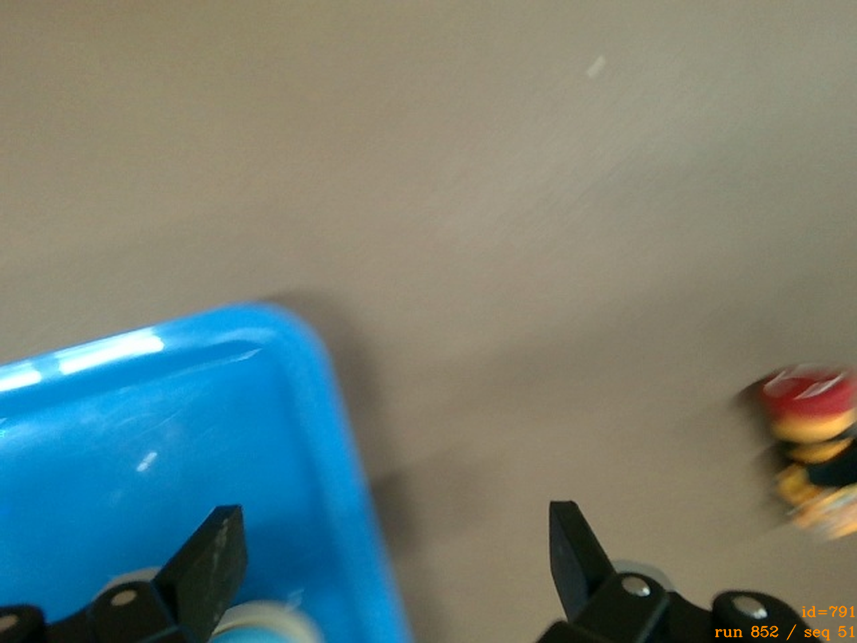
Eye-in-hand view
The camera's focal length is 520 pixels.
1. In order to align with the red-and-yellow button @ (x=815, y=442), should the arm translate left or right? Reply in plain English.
Right, as far as I can tell.
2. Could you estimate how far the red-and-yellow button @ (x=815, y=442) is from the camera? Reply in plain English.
Depth: 9.8 inches.
